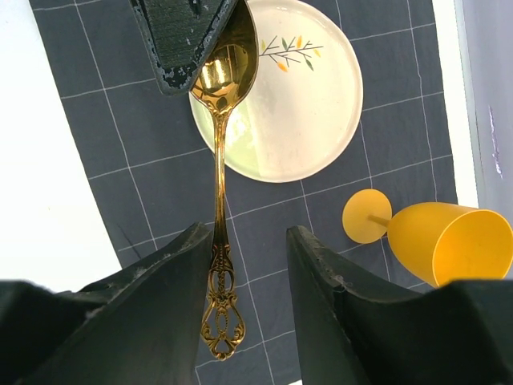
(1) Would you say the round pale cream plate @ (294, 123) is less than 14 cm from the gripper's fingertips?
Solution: No
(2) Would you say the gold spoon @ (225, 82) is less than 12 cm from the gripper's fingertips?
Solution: Yes
